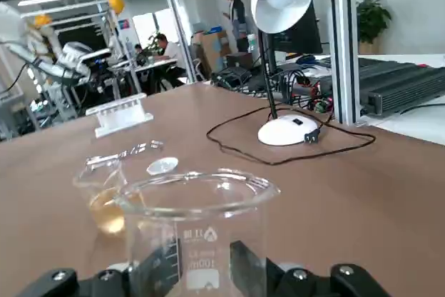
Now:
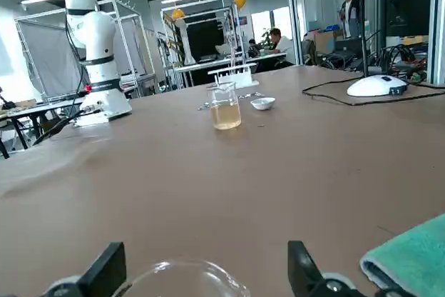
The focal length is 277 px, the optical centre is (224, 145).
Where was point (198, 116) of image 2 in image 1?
[78, 193]
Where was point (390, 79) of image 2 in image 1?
[301, 122]
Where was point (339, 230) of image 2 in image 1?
out of view
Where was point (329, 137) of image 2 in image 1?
[265, 248]
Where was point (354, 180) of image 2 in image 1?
out of view
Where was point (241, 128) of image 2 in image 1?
hidden
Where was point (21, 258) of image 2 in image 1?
out of view
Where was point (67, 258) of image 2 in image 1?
out of view
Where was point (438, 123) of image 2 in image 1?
[379, 206]
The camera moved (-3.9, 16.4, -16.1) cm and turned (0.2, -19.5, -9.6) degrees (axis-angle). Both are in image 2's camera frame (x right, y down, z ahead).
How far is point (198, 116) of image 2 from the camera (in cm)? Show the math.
Match in image 1: (78, 193)
Lens distortion: small
Without the rotation = (78, 193) rotated by (-0.2, 19.5, 9.6) degrees = (178, 174)
Shift in y = 174 - 116 = 58 px
Pixels from centre = 174 - 145 = 29 px
Depth = (focal length * move down - pixels from centre * move ahead) / shift = (277 * 16.4 - 29 * (-16.1)) / 58 = (4542.8 - (-466.9)) / 58 = 5009.7 / 58 = 86.4 cm
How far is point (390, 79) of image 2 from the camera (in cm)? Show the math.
Match in image 1: (301, 122)
Lens distortion: small
Without the rotation = (301, 122) rotated by (-0.2, 19.5, 9.6) degrees = (421, 143)
Shift in y = 143 - 79 = 64 px
Pixels from centre = 143 - 145 = -2 px
Depth = (focal length * move down - pixels from centre * move ahead) / shift = (277 * 16.4 - (-2) * (-16.1)) / 64 = (4542.8 - 32.2) / 64 = 4510.6 / 64 = 70.5 cm
